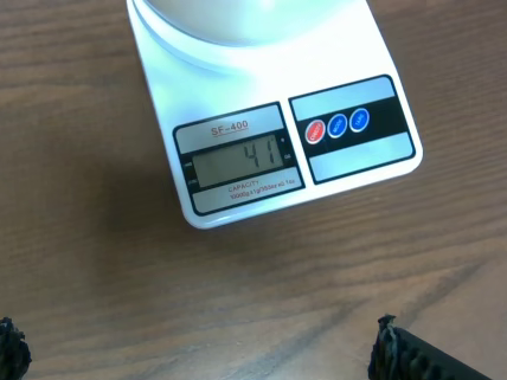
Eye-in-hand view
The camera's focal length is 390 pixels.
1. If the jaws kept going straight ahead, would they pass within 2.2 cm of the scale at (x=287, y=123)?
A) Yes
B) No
B)
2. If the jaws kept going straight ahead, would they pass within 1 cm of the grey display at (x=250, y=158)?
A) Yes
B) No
B)
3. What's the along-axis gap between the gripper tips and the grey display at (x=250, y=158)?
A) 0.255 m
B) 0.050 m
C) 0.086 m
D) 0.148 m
D)
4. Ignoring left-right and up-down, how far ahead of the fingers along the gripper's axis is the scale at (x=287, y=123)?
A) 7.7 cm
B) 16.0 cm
B)
